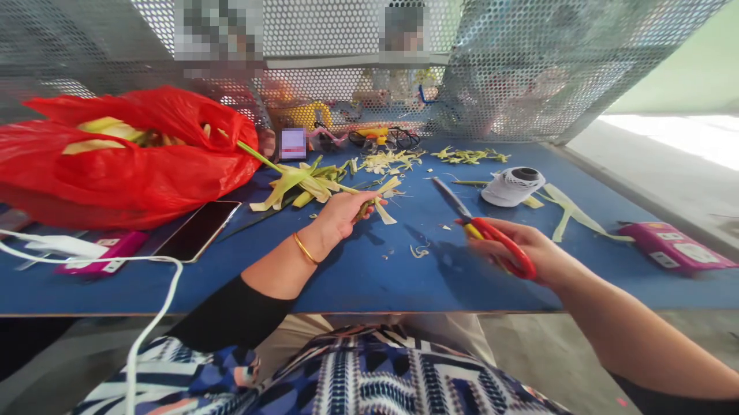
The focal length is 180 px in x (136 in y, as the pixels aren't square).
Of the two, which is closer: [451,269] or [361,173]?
[451,269]

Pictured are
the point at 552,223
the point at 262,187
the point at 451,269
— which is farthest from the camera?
the point at 262,187

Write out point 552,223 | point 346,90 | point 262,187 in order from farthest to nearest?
1. point 346,90
2. point 262,187
3. point 552,223

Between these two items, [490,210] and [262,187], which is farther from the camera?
[262,187]

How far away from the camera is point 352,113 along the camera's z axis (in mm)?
776

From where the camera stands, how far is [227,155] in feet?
1.19

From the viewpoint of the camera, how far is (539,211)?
0.37 metres

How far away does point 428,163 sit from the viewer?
1.649 ft

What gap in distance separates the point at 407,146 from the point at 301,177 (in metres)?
0.36

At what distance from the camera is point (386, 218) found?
29.6 centimetres

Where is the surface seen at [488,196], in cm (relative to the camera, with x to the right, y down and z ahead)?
(25.4, -2.7, 37.2)

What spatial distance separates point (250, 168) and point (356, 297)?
37.0cm

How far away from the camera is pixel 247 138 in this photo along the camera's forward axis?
15.53 inches

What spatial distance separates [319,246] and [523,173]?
376mm

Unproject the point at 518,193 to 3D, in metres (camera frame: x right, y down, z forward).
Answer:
(0.283, -0.032, 0.334)

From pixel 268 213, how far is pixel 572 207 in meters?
0.61

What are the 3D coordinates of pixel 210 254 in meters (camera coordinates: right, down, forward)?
(-0.259, 0.108, 0.311)

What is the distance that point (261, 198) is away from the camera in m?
0.43

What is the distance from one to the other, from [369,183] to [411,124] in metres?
0.34

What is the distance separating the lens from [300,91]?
3.091ft

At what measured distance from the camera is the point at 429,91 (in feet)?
2.30

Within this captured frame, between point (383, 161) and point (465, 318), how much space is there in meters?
0.49
